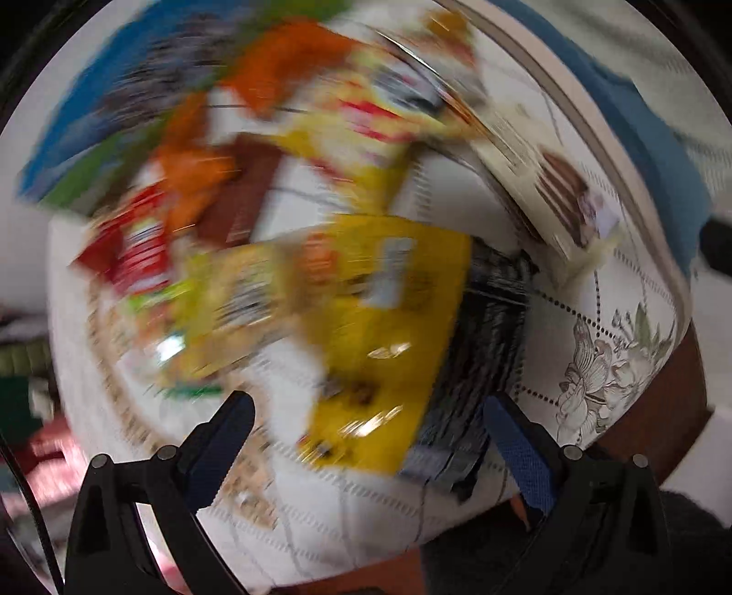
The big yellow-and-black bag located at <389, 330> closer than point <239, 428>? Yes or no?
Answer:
No
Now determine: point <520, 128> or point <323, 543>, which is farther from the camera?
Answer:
point <323, 543>
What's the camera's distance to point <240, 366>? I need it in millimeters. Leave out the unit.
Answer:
192
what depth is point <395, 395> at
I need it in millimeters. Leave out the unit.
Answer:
147
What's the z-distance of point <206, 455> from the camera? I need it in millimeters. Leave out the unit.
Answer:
69
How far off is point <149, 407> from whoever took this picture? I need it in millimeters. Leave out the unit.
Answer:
208
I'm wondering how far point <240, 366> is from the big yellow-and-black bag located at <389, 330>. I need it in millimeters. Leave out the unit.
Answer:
120
